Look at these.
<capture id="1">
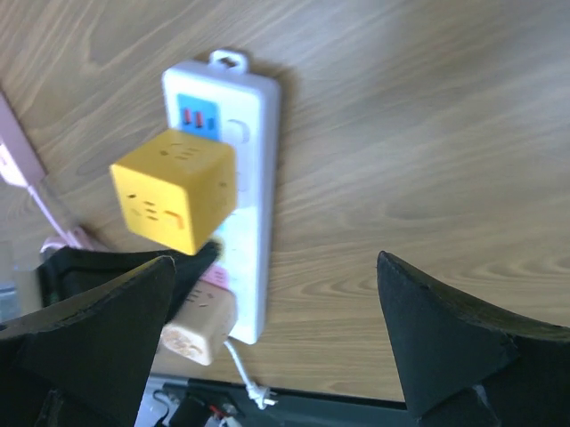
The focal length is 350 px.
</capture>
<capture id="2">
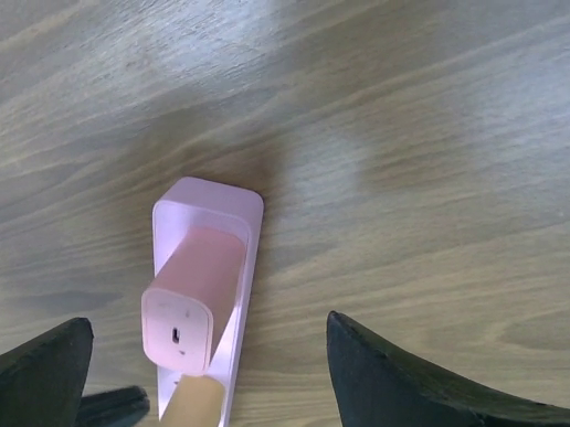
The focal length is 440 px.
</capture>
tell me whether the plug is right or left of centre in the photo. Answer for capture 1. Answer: left
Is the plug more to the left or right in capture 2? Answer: left
